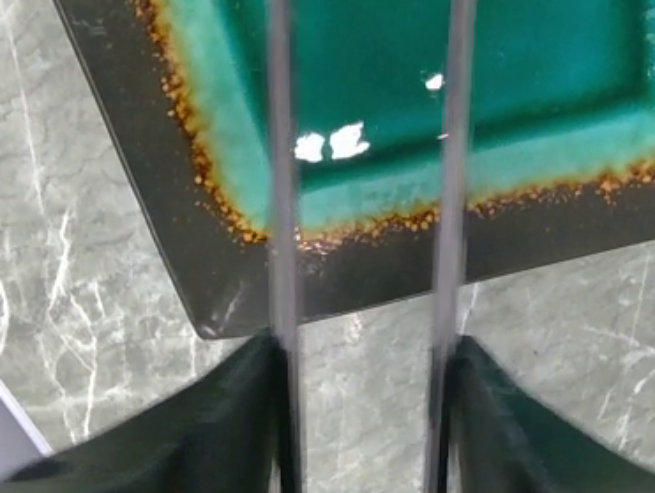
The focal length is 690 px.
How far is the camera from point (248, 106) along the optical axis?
0.715 feet

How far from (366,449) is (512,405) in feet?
0.690

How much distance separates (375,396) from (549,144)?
12.7cm

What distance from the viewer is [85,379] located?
284mm

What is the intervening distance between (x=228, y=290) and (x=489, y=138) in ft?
0.326

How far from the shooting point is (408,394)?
28.4 centimetres

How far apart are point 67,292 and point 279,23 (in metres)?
0.130

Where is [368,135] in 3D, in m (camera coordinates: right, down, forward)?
(0.013, -0.036, 0.224)

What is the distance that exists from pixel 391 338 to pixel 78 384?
4.98 inches

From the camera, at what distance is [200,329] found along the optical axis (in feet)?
0.775

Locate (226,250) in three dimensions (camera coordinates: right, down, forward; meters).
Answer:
(-0.032, 0.001, 0.231)

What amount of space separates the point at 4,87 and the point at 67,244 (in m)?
0.057

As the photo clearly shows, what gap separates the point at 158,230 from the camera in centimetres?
22.2

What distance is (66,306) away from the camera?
26.9cm

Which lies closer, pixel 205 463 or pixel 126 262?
pixel 205 463

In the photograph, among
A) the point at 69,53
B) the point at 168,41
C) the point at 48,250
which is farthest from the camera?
the point at 48,250

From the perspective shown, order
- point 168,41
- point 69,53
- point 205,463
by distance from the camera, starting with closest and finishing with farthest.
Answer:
point 205,463 < point 168,41 < point 69,53

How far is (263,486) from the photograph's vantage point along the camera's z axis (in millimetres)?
118

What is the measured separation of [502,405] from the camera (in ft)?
0.323

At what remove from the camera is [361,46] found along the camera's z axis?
213 millimetres

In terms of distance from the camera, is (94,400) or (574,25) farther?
(94,400)

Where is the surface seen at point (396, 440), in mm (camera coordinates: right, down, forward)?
(30, 84, 296)
